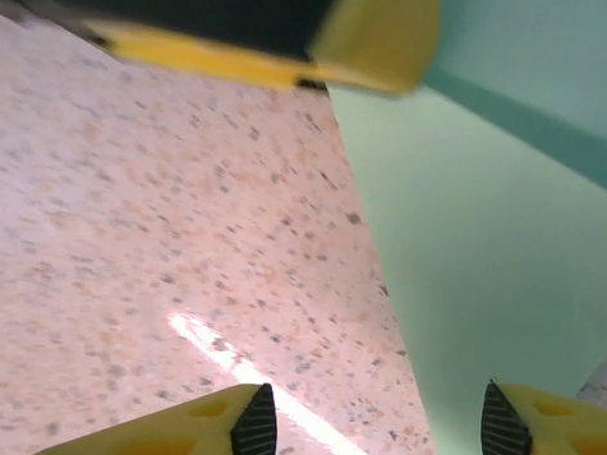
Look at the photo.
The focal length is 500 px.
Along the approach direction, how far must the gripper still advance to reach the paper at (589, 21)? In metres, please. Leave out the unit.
0.089
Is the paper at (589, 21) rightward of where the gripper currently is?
yes
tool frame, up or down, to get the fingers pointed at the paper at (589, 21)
up
